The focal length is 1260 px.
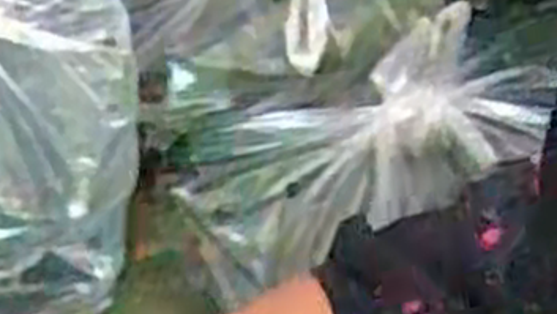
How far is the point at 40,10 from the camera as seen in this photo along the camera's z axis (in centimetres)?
87.4

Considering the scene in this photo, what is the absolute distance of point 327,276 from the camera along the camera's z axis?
0.43 m

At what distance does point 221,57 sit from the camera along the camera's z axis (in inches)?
38.27

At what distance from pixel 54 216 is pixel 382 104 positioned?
0.28 metres

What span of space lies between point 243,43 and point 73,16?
15.4cm

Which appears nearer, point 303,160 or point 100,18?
point 100,18

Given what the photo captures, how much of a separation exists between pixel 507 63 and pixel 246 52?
0.21 metres

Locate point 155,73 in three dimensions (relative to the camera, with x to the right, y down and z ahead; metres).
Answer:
(-0.094, -0.064, 0.963)

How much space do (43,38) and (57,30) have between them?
0.01 m

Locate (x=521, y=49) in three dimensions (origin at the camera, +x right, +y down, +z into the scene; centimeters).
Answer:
(19.5, -8.7, 104.3)

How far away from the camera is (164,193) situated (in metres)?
0.97

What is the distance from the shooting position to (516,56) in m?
1.04

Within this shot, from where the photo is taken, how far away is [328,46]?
95.7 cm

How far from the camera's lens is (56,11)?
2.881 feet

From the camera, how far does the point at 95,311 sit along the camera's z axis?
0.94 m

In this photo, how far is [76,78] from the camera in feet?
2.80

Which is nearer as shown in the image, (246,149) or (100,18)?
(100,18)

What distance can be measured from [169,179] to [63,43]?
0.522ft

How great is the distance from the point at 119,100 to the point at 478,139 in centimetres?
27.7

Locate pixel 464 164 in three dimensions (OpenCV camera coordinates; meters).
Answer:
(0.136, 0.005, 0.951)
